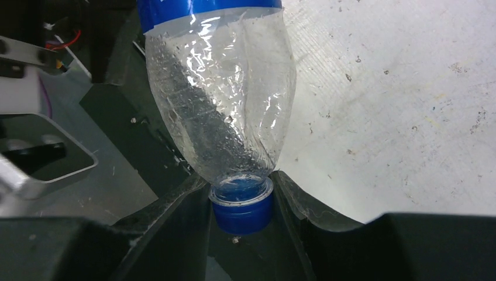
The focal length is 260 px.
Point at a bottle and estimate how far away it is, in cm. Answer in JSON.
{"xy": [221, 69], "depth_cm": 8.7}
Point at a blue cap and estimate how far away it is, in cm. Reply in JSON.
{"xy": [243, 218], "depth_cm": 10.6}
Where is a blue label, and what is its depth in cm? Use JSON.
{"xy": [157, 13], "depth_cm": 8.5}
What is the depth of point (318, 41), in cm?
32.2
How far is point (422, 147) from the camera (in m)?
0.315
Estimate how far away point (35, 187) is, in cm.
9.9
